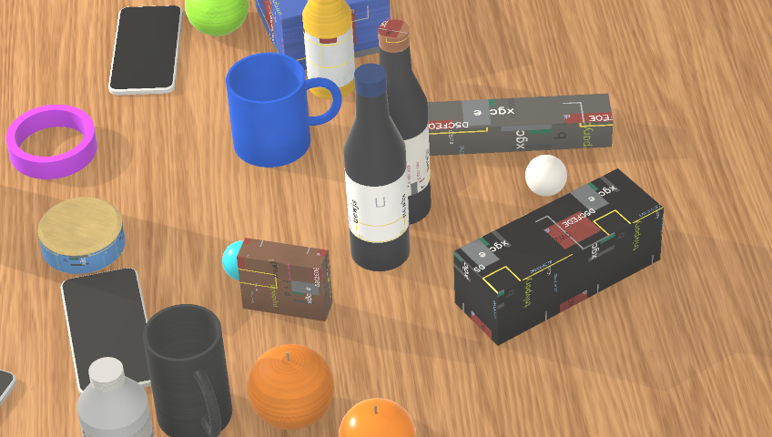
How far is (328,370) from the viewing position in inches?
75.95

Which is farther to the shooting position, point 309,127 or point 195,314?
point 309,127

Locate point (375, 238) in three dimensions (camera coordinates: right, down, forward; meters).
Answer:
(-0.010, 0.020, 2.066)

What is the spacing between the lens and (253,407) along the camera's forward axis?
1.928 metres

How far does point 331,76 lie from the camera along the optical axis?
2272 mm

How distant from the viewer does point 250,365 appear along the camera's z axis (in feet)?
6.598

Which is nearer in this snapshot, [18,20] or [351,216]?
[351,216]

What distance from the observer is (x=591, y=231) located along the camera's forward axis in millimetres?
2022

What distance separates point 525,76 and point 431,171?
0.184 m

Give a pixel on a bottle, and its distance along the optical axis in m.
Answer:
(113, 403), 1.824 m

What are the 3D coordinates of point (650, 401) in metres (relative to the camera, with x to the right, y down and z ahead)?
(0.247, 0.171, 1.957)

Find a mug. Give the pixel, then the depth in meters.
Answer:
[273,108], 2.163 meters

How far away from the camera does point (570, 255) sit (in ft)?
6.561

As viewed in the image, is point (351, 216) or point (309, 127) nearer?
point (351, 216)

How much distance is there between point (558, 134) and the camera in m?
2.204

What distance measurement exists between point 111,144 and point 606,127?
20.83 inches

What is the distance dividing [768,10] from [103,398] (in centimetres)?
96.0

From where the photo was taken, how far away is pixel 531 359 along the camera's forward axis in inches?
78.84

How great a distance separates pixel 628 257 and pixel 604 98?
0.756 feet
